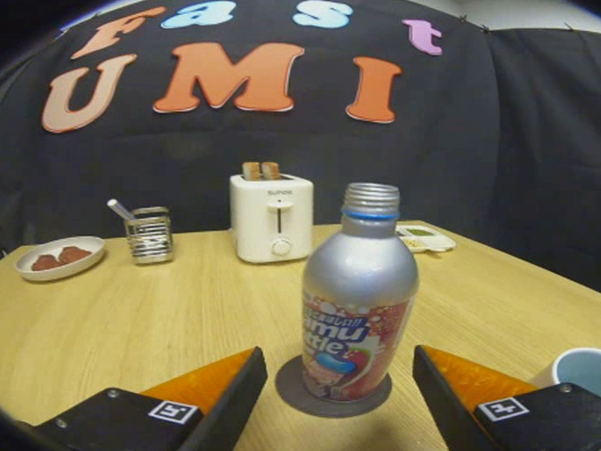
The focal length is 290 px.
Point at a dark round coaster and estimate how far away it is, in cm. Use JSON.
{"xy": [301, 400], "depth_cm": 19.7}
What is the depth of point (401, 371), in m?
0.232
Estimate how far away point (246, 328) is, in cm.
29.0
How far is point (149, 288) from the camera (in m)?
0.349
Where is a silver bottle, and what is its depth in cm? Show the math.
Position in the image: (361, 270)
Endpoints: (303, 292), (416, 292)
Span in the image = 416 - 303 = 113 px
True span ~ 6.4 cm
Distance from the camera = focal length * true span / span in the image = 290 * 6.4 / 113 = 16.4 cm
